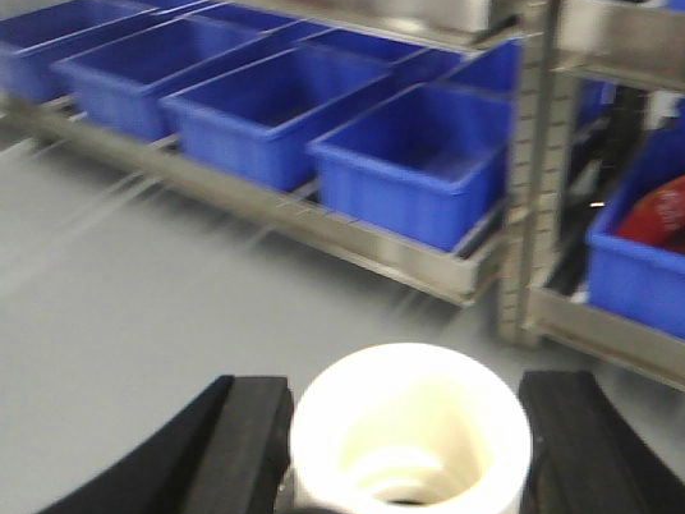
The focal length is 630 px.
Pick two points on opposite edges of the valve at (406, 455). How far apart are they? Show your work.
Physical size ≈ 4.0 cm
Opposite edges: (290, 455), (531, 455)
Apparent size = 531 - 290 = 241 px
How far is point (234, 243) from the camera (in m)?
1.918
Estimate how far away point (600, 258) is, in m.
1.087
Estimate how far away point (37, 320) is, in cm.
169.6
